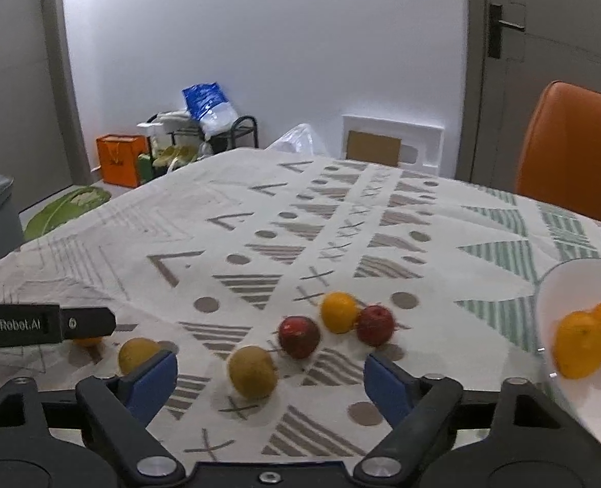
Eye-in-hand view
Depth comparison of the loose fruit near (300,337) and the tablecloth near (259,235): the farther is the tablecloth.
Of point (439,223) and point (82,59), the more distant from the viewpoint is point (82,59).
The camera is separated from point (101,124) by 2.45 meters.
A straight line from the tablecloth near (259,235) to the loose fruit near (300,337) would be 0.14 meters long.
